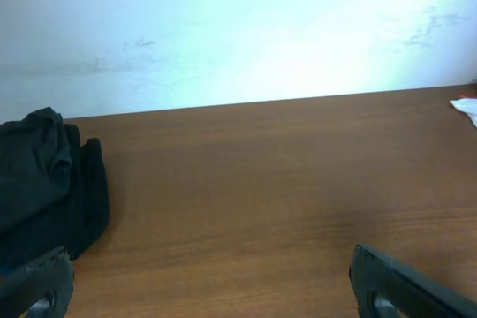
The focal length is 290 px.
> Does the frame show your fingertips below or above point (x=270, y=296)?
above
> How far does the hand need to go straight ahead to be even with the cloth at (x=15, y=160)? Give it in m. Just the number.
0.306
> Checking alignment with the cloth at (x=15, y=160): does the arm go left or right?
left
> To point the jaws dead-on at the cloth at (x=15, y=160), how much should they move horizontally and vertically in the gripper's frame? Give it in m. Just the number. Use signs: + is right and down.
-0.295, 0.114
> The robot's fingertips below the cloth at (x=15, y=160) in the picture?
yes
